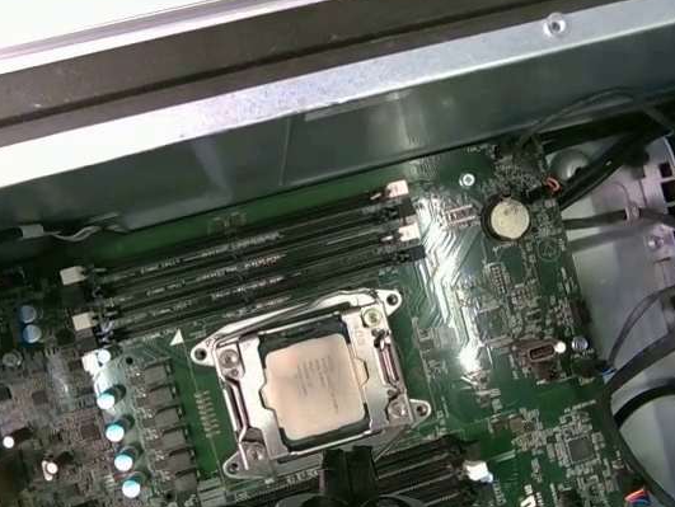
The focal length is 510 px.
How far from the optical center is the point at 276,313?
0.23 meters

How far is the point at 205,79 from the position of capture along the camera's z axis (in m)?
0.09

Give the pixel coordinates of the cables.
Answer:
[662, 390]

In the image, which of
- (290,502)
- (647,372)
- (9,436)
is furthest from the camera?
(647,372)

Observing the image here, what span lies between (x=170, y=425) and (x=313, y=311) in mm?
83

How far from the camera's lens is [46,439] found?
0.22 metres

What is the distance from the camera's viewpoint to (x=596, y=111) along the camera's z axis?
266 millimetres

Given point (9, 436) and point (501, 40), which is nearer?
point (501, 40)

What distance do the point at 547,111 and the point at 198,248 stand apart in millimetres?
168

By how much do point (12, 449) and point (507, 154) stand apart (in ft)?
0.89

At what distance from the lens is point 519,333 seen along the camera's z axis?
0.833 feet

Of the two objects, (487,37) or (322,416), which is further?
(322,416)

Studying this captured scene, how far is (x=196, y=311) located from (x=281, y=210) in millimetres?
62

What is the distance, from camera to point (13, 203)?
0.15 m

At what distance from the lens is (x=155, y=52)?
8.7 cm

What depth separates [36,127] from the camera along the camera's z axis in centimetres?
8.5

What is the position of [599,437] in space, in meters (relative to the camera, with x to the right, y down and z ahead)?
(0.134, 0.094, 0.258)

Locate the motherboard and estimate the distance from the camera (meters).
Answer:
(510, 342), 0.253 meters

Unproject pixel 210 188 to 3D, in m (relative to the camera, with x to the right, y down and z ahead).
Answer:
(-0.049, -0.025, 0.192)
